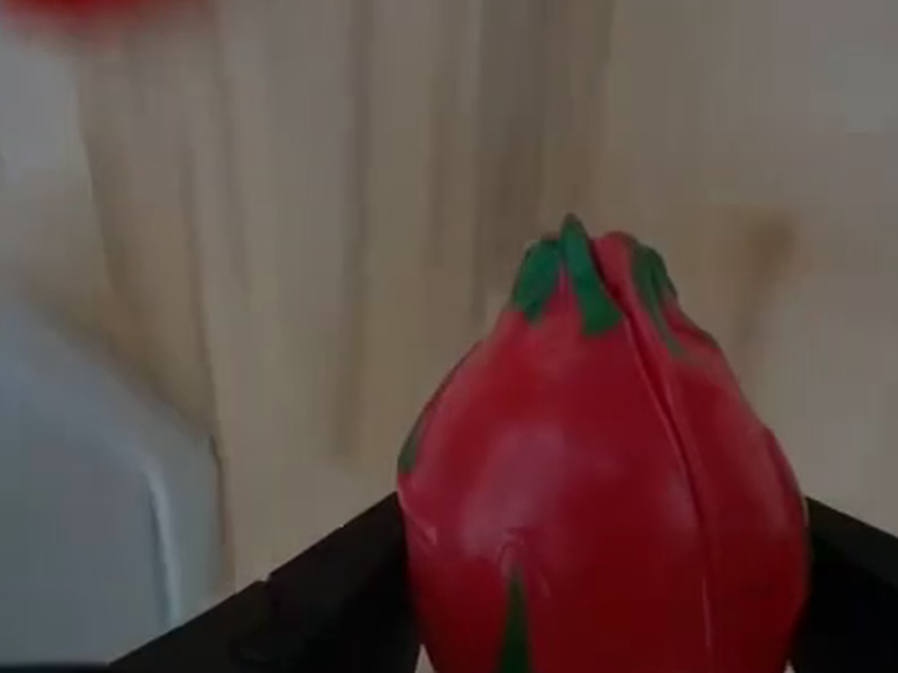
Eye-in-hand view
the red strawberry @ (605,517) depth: 7.1 cm
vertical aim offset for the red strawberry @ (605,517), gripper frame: up by 2.0 cm
